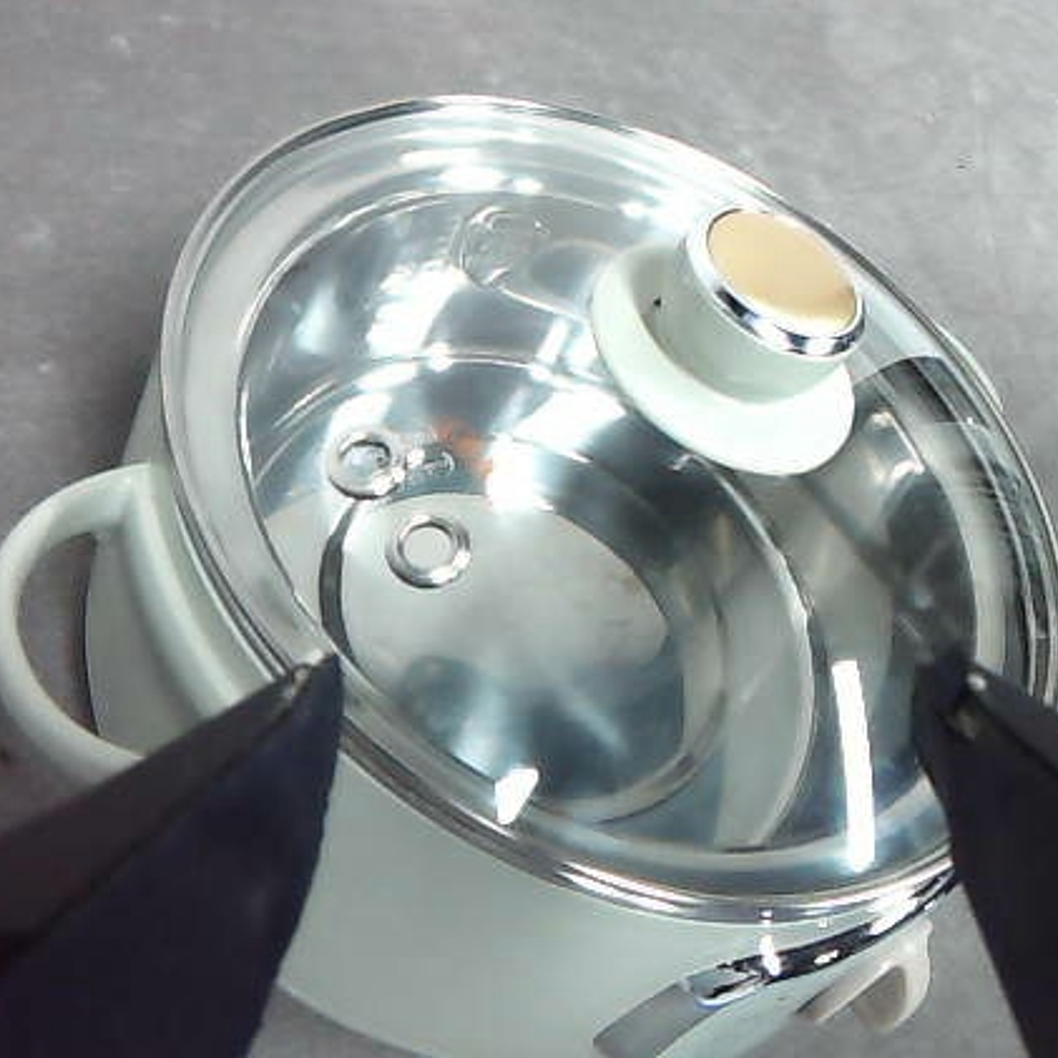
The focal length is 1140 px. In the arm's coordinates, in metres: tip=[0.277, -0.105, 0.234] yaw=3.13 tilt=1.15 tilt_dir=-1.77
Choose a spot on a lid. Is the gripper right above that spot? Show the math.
Lid: at (632, 654)
Where the gripper would land: below the image
Offset right in the image ≈ 0.079 m
Offset up in the image ≈ 0.142 m
Image right, in the arm's axes = (cos(yaw), sin(yaw)) = (cos(3.13), sin(3.13)) = (-1.000, 0.012)
Image up, in the arm's axes = (-sin(yaw), cos(yaw)) = (-0.012, -1.000)
Move = offset right × image right + offset up × image up = 0.079 × (-1.000, 0.012) + 0.142 × (-0.012, -1.000) = (-0.081, -0.141) m
Goal = tip + move = (0.277, -0.105) + (-0.081, -0.141) = (0.196, -0.246) m
Distance to move = √((-0.081)² + (-0.141)²) = 0.163 m
Lined up (within 0.02 m)? 0.163 ≥ 0.02, so no
